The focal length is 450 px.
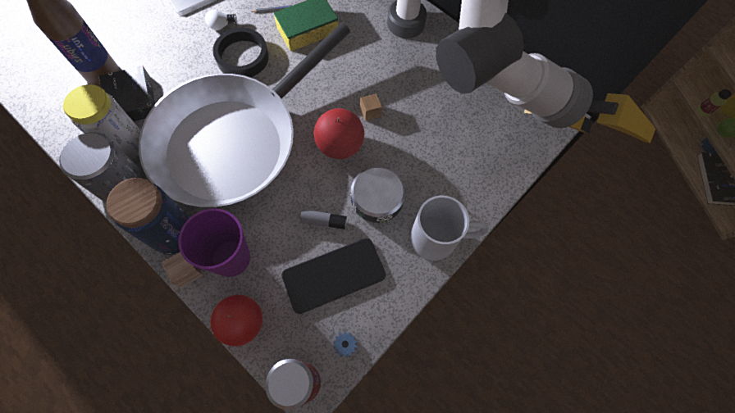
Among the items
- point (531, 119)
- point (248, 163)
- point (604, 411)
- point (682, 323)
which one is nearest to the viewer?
point (248, 163)

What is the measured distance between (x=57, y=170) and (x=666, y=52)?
2.295m

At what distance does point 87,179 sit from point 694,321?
1647 mm

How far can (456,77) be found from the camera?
42.2 centimetres

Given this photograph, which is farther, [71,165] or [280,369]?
[71,165]

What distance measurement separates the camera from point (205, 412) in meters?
1.264

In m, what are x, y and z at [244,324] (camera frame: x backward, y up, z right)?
(-0.592, -0.155, -0.162)

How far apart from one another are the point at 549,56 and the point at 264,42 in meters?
0.504

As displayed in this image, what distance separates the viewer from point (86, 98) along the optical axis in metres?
0.630

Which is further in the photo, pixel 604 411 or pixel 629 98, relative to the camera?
pixel 604 411

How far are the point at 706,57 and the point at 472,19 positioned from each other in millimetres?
1449

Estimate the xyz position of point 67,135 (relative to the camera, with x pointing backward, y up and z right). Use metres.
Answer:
(-0.752, 0.119, -0.501)

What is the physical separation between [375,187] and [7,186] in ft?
4.743

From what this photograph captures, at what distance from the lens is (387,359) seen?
4.359 feet

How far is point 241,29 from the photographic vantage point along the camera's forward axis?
0.812 m

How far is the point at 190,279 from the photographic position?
66.0cm

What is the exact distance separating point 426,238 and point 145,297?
1.100 meters

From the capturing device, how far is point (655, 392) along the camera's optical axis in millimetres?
1316

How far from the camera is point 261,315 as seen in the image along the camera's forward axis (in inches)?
24.33

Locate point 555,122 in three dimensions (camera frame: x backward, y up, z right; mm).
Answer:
(-491, 92, 206)

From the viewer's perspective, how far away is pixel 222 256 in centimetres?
68.0

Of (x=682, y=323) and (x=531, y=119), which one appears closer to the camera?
(x=531, y=119)

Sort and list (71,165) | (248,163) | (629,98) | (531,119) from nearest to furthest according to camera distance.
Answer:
1. (629,98)
2. (71,165)
3. (248,163)
4. (531,119)
